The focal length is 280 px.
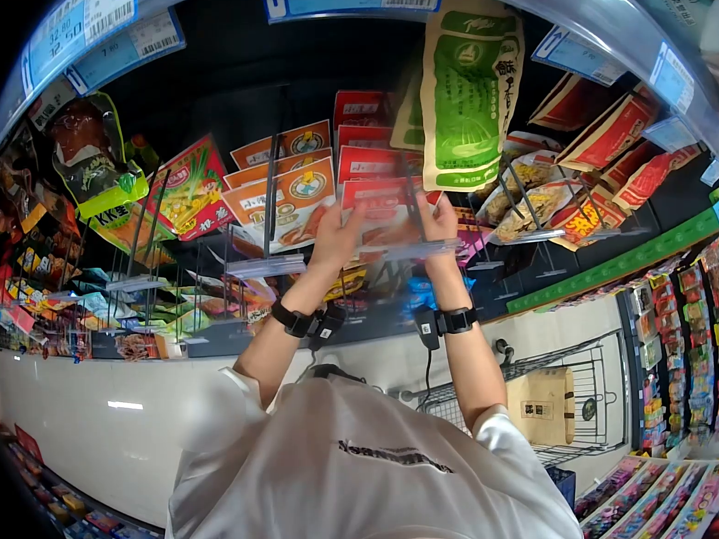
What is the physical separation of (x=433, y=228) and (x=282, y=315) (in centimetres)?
25.3

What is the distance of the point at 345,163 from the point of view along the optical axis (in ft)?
1.31

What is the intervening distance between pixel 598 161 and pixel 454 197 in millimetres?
413

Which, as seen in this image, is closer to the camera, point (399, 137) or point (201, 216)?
point (399, 137)

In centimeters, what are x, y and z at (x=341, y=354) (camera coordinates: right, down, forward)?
(-10.3, 44.5, 145.4)

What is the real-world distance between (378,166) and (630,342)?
2687 millimetres

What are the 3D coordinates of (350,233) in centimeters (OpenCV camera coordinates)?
(-1.3, -5.0, 38.5)

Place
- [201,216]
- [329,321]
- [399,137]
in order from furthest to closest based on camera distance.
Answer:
1. [201,216]
2. [329,321]
3. [399,137]

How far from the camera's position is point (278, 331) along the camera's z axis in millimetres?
372

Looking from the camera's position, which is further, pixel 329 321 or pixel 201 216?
pixel 201 216

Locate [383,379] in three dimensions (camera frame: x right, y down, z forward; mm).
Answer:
(114, 569, 1394)

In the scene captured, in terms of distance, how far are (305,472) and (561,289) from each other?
842 mm

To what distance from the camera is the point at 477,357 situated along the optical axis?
38.2 cm

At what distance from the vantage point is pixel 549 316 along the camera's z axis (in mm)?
1620

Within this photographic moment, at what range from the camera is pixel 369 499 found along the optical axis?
6.91 inches

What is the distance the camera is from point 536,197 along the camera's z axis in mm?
455

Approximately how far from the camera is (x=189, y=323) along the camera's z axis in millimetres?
961

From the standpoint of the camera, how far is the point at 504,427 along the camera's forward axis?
1.030 ft

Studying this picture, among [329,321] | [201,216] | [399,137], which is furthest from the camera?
[201,216]

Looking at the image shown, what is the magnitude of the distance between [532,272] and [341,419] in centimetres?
90.1

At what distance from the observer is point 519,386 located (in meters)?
1.02

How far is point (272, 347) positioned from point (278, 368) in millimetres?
39
